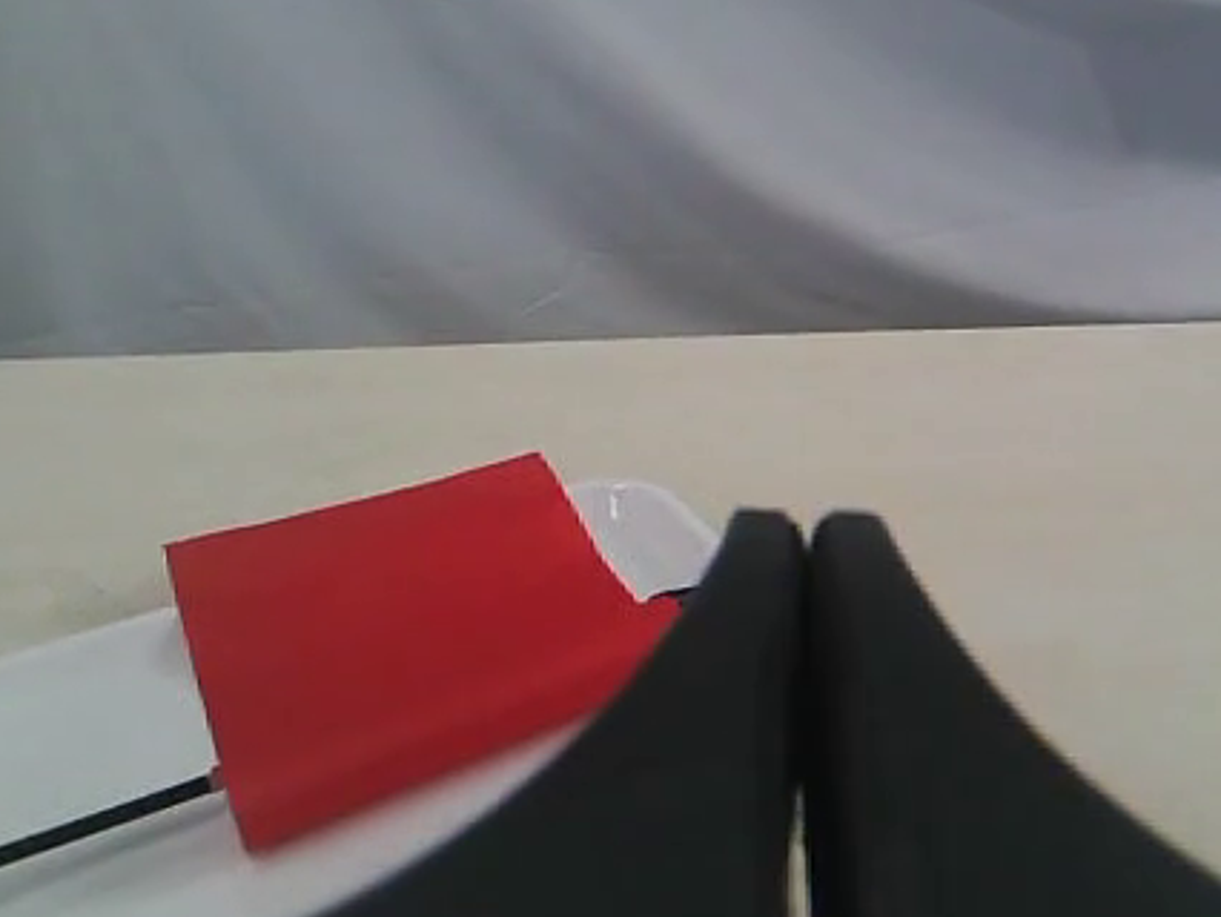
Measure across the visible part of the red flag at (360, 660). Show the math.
True size ≈ 13.5 cm
Edges: (204, 700), (630, 593)
Size in the image = √((630 − 204)² + (700 − 593)²) = 439 px
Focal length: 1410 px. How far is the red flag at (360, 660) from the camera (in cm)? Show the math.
Depth = focal length × true size ÷ size in the image = 1410 × 13.5 ÷ 439 = 43.4 cm
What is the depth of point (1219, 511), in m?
0.550
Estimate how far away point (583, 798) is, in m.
0.072
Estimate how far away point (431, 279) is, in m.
0.795
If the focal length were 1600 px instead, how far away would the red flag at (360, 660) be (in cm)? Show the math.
Depth = focal length × true size ÷ size in the image = 1600 × 13.5 ÷ 439 = 49.2 cm
